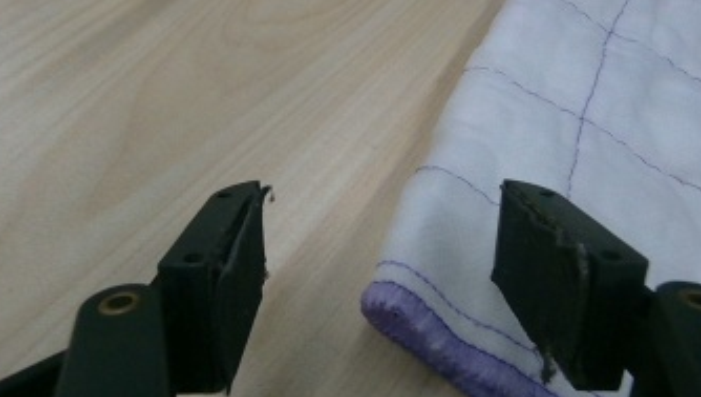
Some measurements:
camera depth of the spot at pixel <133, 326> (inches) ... 2.4
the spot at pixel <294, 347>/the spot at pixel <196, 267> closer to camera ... spot at pixel <196, 267>
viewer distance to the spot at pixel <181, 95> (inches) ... 5.9
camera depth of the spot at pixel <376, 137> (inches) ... 5.8
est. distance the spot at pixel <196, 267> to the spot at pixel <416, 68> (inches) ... 4.7
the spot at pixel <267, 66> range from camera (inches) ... 6.2
